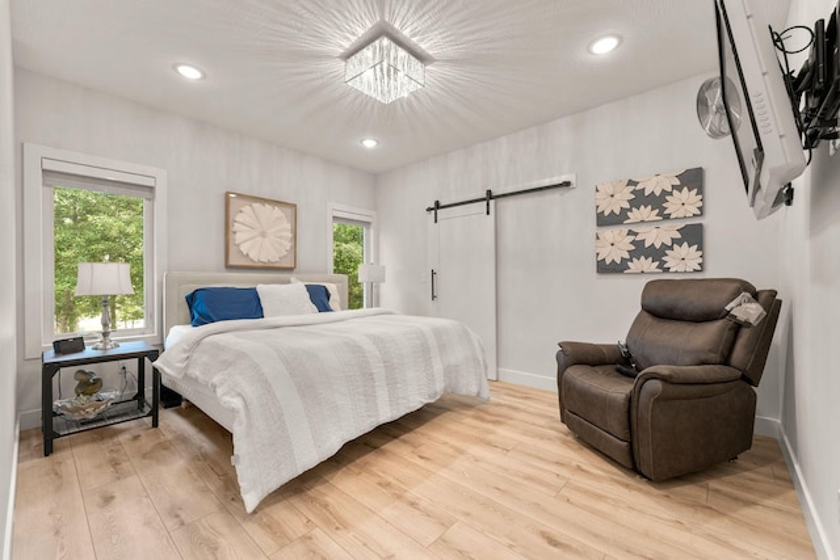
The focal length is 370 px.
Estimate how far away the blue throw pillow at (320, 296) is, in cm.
384.8
